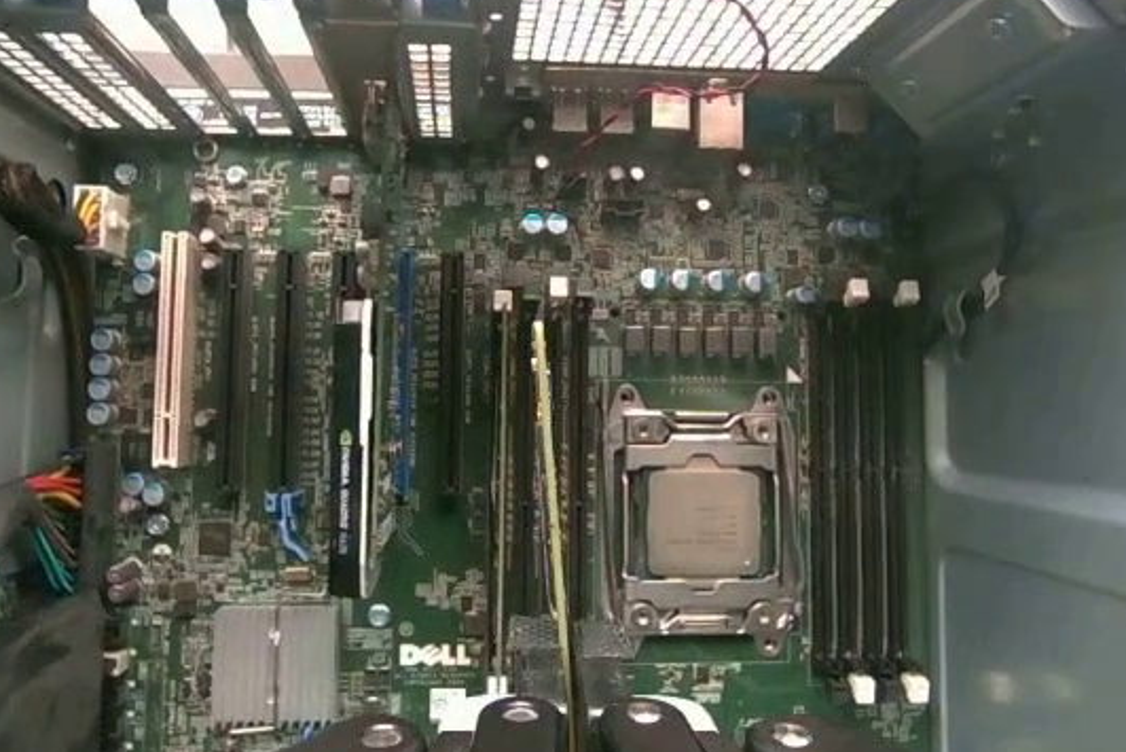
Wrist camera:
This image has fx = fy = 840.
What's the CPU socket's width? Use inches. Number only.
2.8

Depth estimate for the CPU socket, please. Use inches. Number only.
12.4

